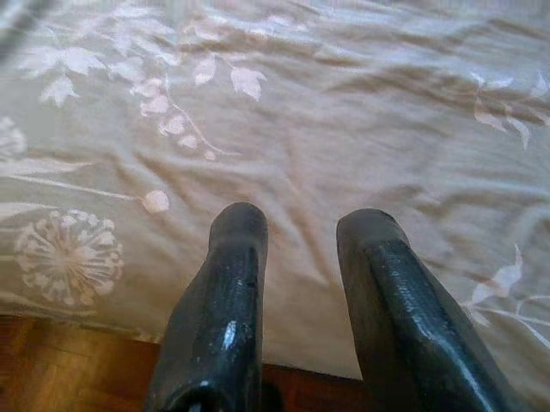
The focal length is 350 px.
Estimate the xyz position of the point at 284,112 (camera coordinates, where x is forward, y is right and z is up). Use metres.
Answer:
(0.334, 0.010, 0.090)

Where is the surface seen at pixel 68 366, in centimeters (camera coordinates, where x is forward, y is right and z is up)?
(66.0, -38.9, -30.6)

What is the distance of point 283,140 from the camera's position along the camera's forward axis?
1.063 ft

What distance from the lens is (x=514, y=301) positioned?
0.973 feet

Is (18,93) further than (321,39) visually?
No

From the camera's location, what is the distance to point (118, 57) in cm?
33.6

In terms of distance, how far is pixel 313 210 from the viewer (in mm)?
305

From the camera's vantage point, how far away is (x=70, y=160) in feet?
0.981

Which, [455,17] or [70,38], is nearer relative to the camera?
[70,38]

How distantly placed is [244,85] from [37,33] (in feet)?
0.671

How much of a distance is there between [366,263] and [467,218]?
0.291 metres

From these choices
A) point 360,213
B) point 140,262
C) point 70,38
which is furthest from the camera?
point 70,38

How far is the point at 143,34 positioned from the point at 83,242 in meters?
0.213

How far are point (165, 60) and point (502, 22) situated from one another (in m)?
0.388

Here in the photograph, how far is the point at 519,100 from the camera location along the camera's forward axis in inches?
14.38

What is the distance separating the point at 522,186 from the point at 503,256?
76 mm

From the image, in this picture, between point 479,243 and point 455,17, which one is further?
point 455,17

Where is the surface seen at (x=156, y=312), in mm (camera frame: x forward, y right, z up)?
(289, -97, -88)

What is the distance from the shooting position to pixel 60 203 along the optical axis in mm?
288

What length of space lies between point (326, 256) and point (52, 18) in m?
0.350

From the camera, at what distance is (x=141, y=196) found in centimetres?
29.6

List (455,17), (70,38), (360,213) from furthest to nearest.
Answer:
(455,17) > (70,38) > (360,213)

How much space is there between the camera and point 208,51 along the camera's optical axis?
349 millimetres
